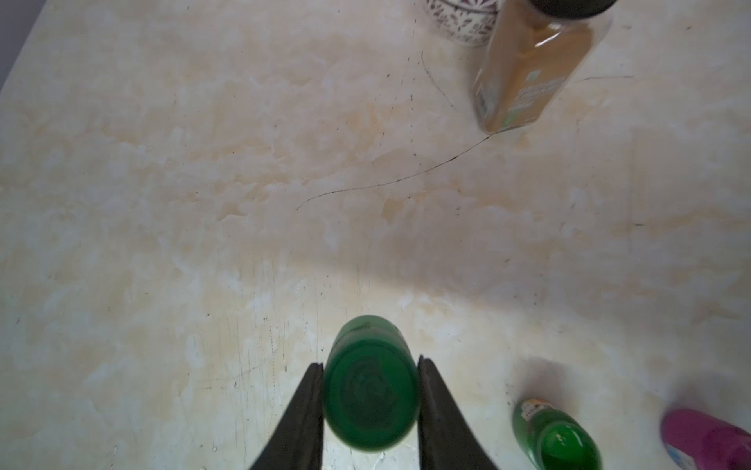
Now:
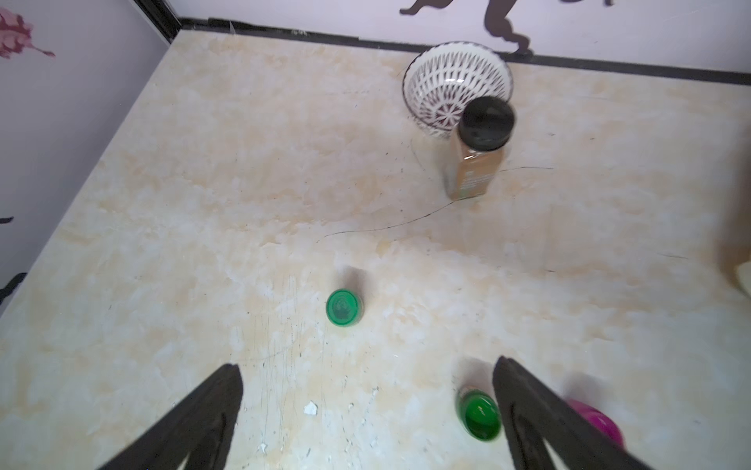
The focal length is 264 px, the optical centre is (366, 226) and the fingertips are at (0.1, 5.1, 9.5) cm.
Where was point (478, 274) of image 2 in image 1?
[533, 237]
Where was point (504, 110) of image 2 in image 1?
out of view
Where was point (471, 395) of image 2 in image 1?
[544, 420]
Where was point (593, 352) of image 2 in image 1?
[710, 337]
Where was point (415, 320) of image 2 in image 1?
[446, 309]
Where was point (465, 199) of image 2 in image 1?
[508, 131]
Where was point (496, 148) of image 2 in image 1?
[597, 12]
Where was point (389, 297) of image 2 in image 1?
[406, 278]
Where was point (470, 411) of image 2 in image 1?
[546, 443]
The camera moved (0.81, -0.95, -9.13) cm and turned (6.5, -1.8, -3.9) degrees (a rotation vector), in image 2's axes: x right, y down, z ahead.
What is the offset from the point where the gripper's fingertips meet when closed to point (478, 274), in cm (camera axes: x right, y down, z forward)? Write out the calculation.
Match in image 1: (533, 237)
Lens distortion: small
With the camera's turn undone = (533, 237) rotated by (-6.5, 1.8, 3.9) degrees = (545, 280)
Parallax in x = 545 − 478 = 67 px
Pixels from centre = 545 − 366 = 179 px
Depth = (focal length × move right − pixels from centre × move ahead) / parallax = (264 × 0.81 − 179 × (-9.13)) / 67 = (213.84 − (-1634.27)) / 67 = 1848.11 / 67 = 27.6 cm
Right of the camera ≈ 11.8 cm
Down from the camera ≈ 4.7 cm
From the fingertips = (right, down, depth) − fingertips = (11.8, 4.7, 27.6) − (0.1, 5.1, 9.5) = (11.7, -0.4, 18.1) cm
Between the fingers? no
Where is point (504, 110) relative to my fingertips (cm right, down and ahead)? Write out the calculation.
Match in image 1: out of view, so can't triangulate
Depth by eye ≈ 21.2 cm
Right of the camera ≈ 11.2 cm
Down from the camera ≈ -8.7 cm
From the fingertips = (right, down, depth) − fingertips = (11.2, -8.7, 21.2) − (0.1, 5.1, 9.5) = (11.1, -13.8, 11.7) cm
Between the fingers? no
